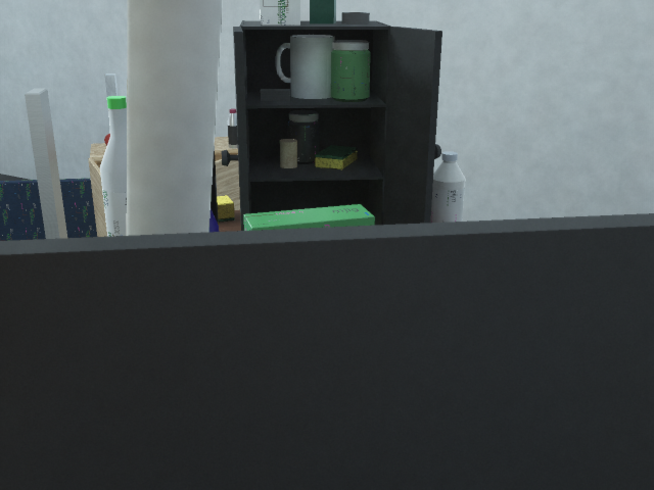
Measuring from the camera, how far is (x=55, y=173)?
2.363m

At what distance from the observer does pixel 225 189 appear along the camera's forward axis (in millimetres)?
2762

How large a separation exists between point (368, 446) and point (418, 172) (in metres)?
0.840

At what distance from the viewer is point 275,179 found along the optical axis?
1276 mm

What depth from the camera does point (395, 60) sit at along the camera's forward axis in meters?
1.198

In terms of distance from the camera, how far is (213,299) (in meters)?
0.356

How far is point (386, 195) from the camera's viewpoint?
129.6 cm

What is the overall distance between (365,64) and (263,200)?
38.0 cm

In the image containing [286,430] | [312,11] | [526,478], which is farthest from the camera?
[312,11]

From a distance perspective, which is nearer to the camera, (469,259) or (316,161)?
(469,259)

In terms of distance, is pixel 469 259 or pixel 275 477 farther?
pixel 275 477

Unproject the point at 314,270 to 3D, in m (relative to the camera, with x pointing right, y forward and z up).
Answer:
(-0.007, 0.359, -0.013)

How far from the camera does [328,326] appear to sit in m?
0.372

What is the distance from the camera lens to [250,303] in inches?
14.19

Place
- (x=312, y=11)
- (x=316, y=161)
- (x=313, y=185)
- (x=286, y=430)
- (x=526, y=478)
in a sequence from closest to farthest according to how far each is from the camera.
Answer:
(x=286, y=430), (x=526, y=478), (x=312, y=11), (x=316, y=161), (x=313, y=185)

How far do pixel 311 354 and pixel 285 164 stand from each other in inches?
39.07

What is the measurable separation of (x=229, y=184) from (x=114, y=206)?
1632 millimetres

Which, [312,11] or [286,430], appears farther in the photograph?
[312,11]

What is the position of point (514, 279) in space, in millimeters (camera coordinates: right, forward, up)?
(102, 378, -19)

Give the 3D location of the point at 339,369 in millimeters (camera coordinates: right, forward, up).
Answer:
(7, 382, -69)

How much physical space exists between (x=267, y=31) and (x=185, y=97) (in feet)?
2.651

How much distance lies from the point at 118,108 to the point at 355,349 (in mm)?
867

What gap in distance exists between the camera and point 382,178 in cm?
129.3
